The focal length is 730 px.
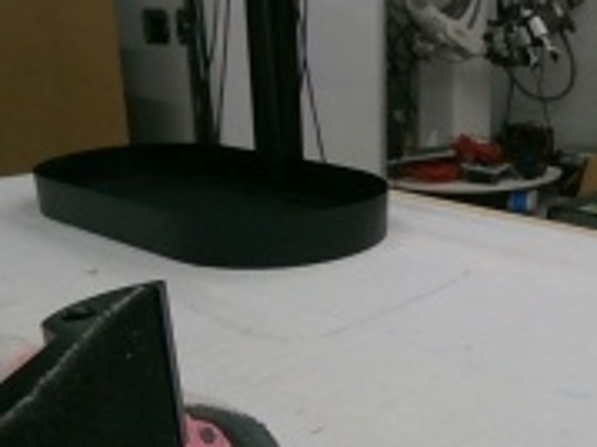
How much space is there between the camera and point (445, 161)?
9.960ft

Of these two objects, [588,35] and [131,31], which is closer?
[131,31]

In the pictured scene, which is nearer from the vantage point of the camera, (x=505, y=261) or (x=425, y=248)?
(x=505, y=261)

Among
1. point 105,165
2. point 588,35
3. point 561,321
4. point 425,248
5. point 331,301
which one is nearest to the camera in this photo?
point 561,321

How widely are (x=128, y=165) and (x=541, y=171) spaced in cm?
268.1

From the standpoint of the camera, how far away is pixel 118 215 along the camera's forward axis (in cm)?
47.8

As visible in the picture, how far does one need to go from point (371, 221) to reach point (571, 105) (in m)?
3.118

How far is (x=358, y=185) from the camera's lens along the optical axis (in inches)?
20.62

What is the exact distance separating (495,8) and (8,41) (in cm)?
192.6

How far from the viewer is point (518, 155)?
3.131 meters

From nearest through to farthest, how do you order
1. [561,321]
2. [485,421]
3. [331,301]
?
1. [485,421]
2. [561,321]
3. [331,301]

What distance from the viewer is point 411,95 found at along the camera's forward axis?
320.6 centimetres

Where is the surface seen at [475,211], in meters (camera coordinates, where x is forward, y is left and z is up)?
(0.524, -0.130, 0.009)

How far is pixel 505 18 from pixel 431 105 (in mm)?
482

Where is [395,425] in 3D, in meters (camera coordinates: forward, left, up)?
(0.248, -0.034, -0.070)

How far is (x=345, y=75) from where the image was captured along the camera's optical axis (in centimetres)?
242.2

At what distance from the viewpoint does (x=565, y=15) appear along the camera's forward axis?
3132 millimetres

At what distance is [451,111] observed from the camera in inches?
122.51

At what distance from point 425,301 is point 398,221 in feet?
0.504

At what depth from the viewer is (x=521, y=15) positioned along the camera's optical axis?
3.026m

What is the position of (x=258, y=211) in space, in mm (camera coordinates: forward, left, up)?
(547, 26, 8)

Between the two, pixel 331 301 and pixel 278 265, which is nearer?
pixel 331 301

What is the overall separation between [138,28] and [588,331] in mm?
2435
